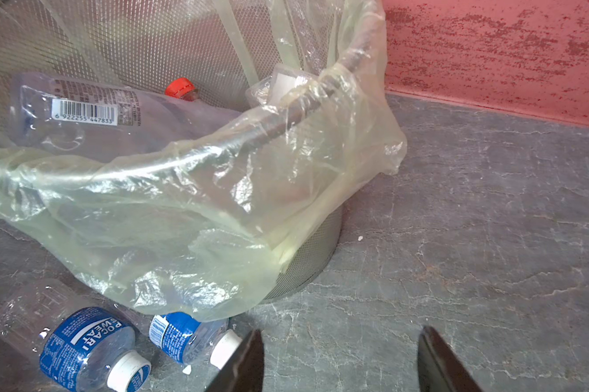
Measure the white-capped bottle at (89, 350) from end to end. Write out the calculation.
True size ≈ 16.7 cm
Endpoints: (6, 302), (144, 382)
Size in pixels = √((144 − 6)² + (382 − 302)²) = 160 px
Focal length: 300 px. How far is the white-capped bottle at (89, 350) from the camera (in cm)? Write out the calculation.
Distance = focal length × true size ÷ size in pixels = 300 × 16.7 ÷ 160 = 31.3 cm
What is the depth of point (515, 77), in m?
0.497
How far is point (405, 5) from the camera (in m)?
0.456
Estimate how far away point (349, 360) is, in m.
0.326
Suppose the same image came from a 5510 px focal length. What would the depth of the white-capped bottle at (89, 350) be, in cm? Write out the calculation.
Distance = focal length × true size ÷ size in pixels = 5510 × 16.7 ÷ 160 = 575.1 cm
